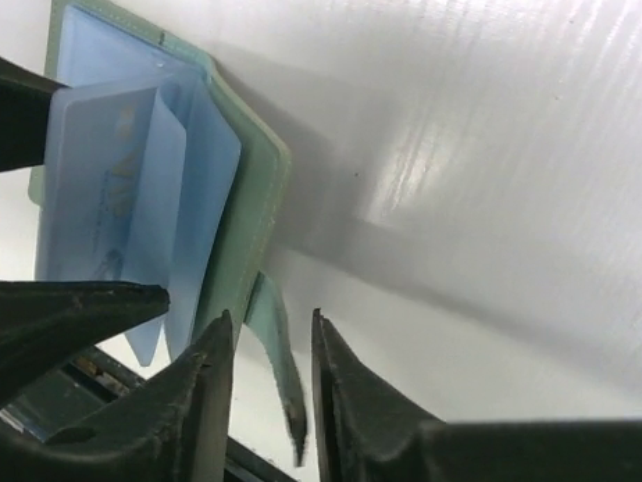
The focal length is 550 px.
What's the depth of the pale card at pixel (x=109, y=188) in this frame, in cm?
16.4 cm
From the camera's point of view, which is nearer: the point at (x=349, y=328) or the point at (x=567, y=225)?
The point at (x=567, y=225)
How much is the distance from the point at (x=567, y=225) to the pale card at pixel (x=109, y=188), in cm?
13.7 cm
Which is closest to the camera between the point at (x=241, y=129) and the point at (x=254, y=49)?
The point at (x=241, y=129)
